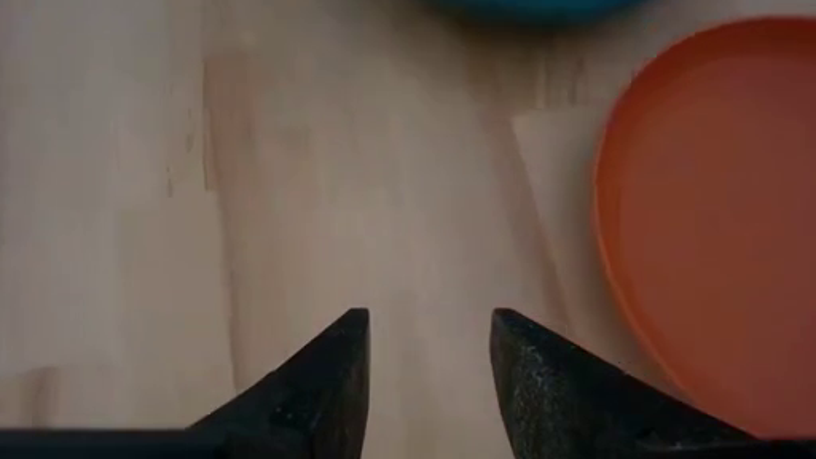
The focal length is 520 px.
range to the orange plate at pixel [756, 228] from gripper tips ... 7.8 inches
